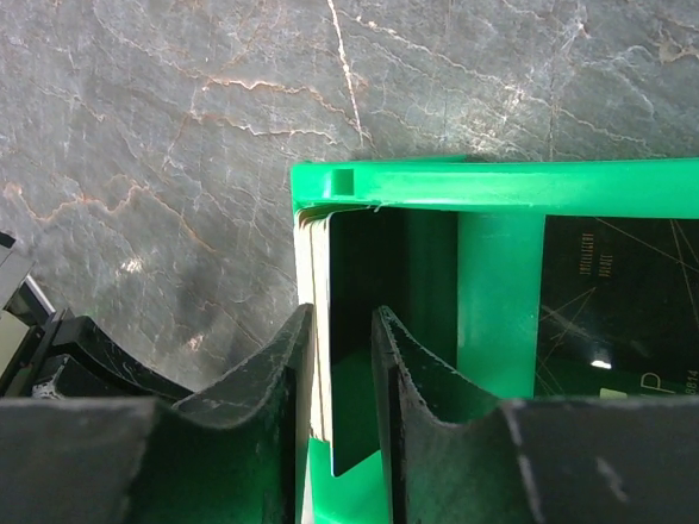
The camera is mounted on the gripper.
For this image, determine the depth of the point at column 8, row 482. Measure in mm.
31
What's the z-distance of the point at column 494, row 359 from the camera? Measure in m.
0.185
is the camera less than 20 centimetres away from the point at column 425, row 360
Yep.
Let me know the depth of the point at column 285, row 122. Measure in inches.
8.8
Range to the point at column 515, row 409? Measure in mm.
34
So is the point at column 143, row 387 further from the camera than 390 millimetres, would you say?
Nope.
